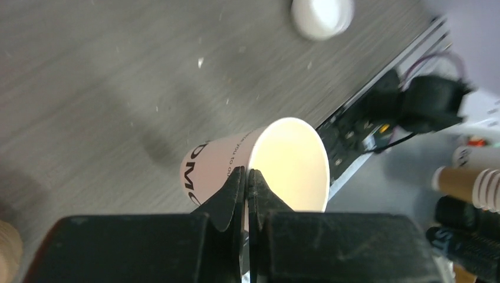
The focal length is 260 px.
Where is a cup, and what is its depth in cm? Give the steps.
Location: (280, 148)
Edge pixels: (185, 157), (328, 166)
Apparent span = √((328 - 185)² + (166 - 157)²) = 143 px
Physical span ≈ 11.4 cm
Distance from the camera = focal length × physical span / apparent span = 260 × 11.4 / 143 = 20.7 cm
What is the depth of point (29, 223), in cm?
26.7
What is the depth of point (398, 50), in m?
0.527
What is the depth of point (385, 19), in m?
0.496
